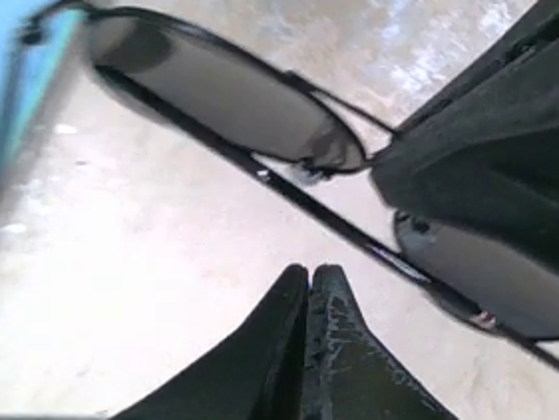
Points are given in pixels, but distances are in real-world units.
| Euclidean the spot at (209, 208)–the spot at (76, 70) | 2.7 in. |
| Euclidean the spot at (444, 80)–the spot at (470, 393) | 5.2 in. |
| Euclidean the spot at (468, 297)–the spot at (404, 80) | 4.8 in. |
